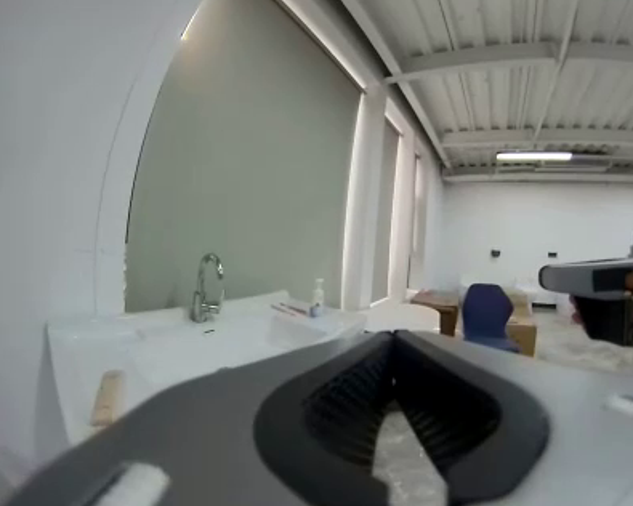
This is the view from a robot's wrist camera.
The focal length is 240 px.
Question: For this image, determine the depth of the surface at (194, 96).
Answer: 36.4 inches from the camera.

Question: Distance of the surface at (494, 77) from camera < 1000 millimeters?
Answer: No

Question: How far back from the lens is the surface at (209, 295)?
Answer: I'd estimate 44.7 inches.

